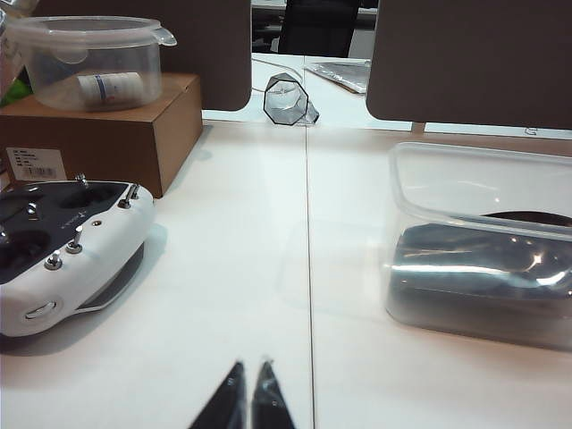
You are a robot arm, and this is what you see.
Robot, how far forward along the approach axis is the small tub located at (88, 63) from your fingertips (centimeters)?
36.3 cm from the fingertips.
Which way should I jog the tool to line it up with the small tub located at (88, 63), left or right?
Confirmed: left.
